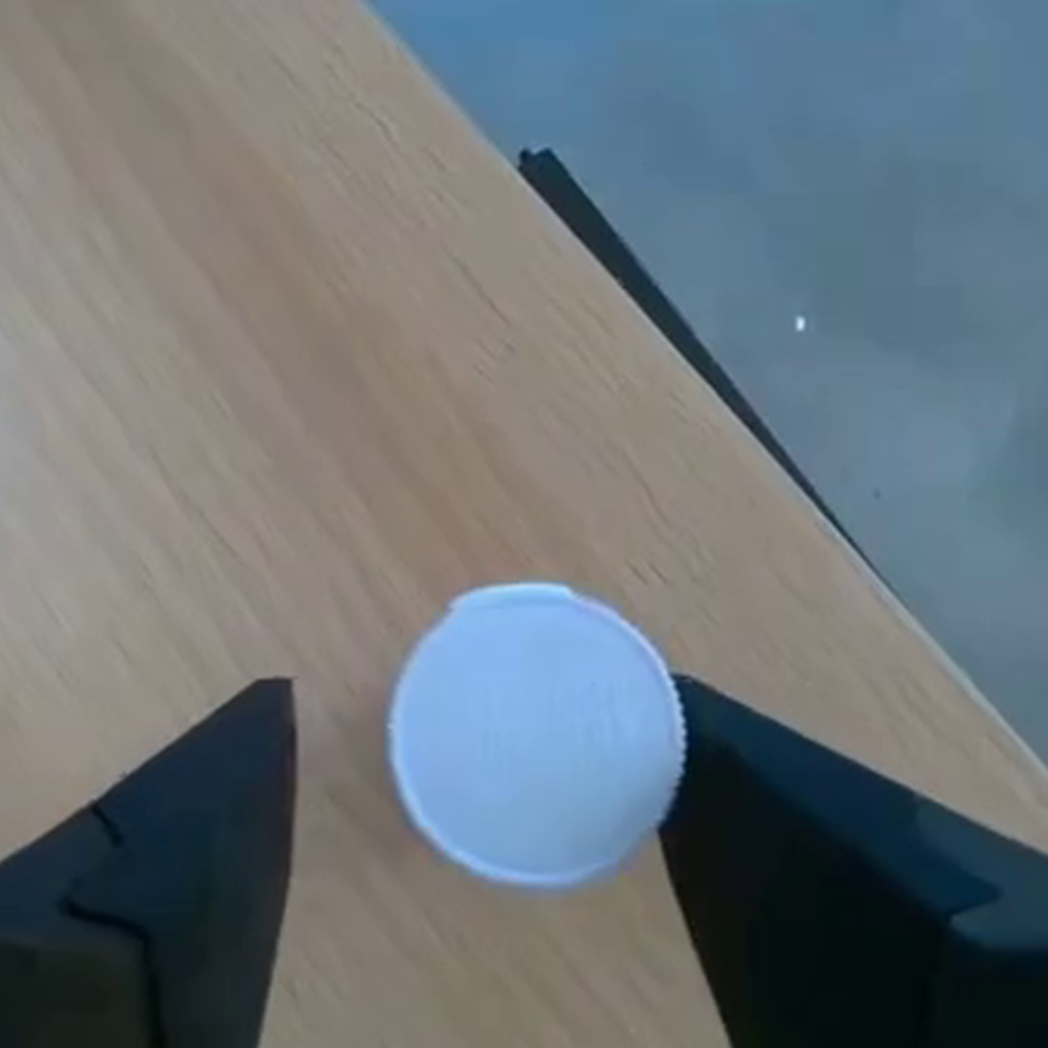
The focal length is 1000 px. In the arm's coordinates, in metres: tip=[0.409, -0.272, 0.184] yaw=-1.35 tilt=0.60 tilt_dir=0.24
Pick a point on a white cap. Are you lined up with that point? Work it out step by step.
White cap: pixel (539, 729)
Where the gripper would land if lowered vertically: (490, 714)
Error right in the picture ≈ 0.002 m
Error up in the picture ≈ -0.003 m
Picture right, in the arm's axes = (cos(yaw), sin(yaw)) = (cos(-1.35), sin(-1.35)) = (0.219, -0.976)
Picture up, in the arm's axes = (-sin(yaw), cos(yaw)) = (0.976, 0.219)
Move = error right × picture right + error up × picture up = 0.002 × (0.219, -0.976) + (-0.003) × (0.976, 0.219) = (-0.002, -0.003) m
Goal = tip + move = (0.409, -0.272) + (-0.002, -0.003) = (0.407, -0.275) m
Length of the move = √((-0.002)² + (-0.003)²) = 0.004 m
Lined up (within 0.02 m)? 0.004 < 0.02, so yes
